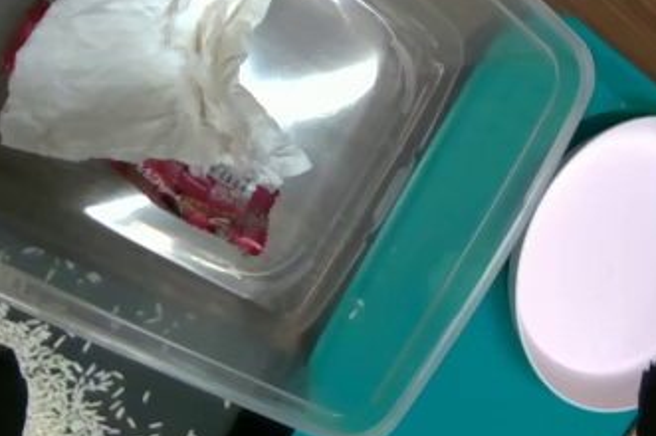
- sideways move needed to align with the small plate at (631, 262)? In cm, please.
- Right: 19.1 centimetres
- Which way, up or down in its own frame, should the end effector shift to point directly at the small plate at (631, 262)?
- Down
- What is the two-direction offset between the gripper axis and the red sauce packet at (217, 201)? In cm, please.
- Left: 5.1 centimetres and down: 6.7 centimetres
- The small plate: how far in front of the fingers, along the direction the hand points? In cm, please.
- 27.3 centimetres
